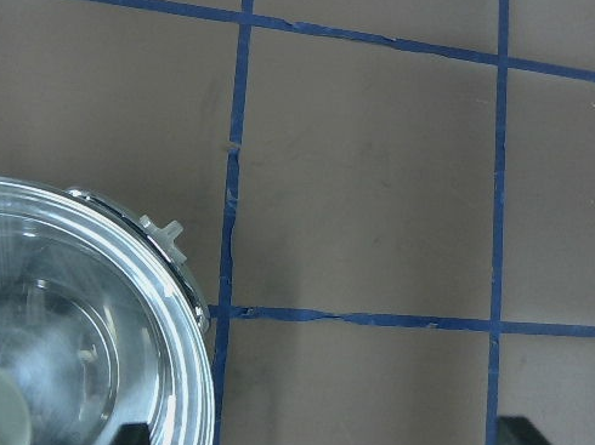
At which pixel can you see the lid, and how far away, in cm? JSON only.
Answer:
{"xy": [45, 324], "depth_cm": 37.1}

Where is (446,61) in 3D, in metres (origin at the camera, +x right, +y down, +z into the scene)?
(0.131, -0.142, 0.499)

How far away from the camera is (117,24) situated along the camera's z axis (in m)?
0.433

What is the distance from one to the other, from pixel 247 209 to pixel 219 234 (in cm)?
3.0

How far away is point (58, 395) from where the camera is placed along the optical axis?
36.8 cm

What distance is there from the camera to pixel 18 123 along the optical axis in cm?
41.0

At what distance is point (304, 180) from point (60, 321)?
0.696 feet

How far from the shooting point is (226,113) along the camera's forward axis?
1.470 ft

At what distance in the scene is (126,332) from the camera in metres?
0.371

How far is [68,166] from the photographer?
416 millimetres

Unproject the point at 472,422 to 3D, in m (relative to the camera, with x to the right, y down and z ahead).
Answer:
(0.147, 0.169, 0.476)

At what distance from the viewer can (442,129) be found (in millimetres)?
492

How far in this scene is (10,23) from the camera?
414 mm

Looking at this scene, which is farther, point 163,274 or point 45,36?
point 45,36

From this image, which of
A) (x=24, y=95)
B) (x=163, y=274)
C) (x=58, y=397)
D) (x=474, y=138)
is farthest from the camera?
(x=474, y=138)

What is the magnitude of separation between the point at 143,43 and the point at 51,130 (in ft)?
0.323

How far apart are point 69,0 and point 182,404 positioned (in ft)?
1.037
